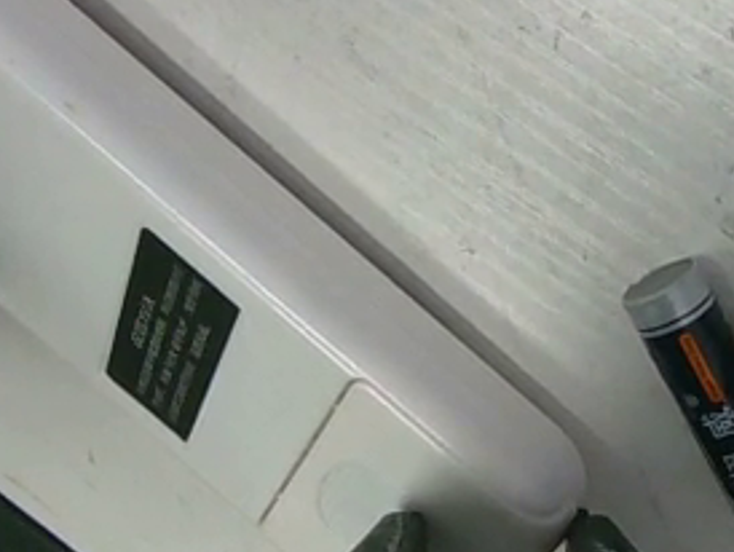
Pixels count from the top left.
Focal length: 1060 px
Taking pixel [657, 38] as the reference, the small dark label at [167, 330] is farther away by 44 millimetres.
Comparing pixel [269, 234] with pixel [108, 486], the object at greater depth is pixel [108, 486].
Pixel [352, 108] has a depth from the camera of 139 millimetres.
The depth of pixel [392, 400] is 134 millimetres.
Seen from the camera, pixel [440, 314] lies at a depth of 147 millimetres.
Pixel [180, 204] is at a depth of 140 millimetres.
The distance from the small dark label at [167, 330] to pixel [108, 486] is 89 millimetres.
